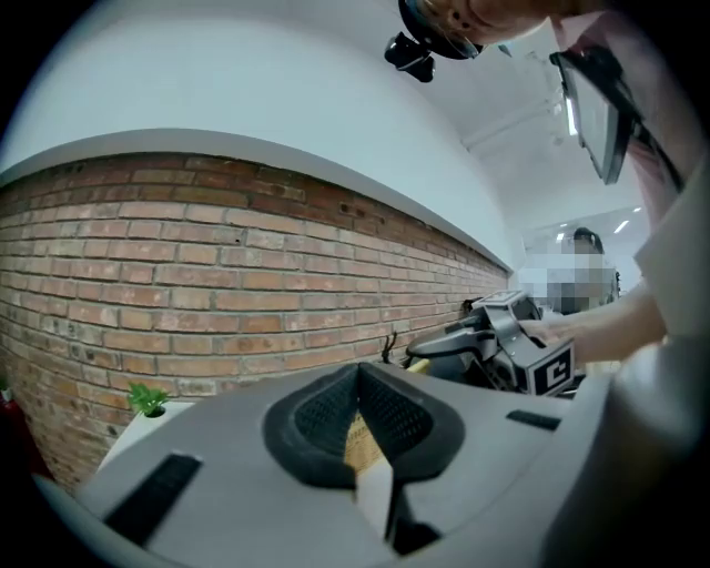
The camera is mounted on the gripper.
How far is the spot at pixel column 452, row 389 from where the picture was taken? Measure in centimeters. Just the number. 6.3
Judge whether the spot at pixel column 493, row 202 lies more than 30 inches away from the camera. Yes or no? Yes.
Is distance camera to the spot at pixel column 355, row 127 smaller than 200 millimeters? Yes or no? No.
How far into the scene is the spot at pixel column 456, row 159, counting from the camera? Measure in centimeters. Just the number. 105.5
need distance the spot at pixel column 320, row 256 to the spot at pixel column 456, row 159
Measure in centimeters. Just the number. 141.6
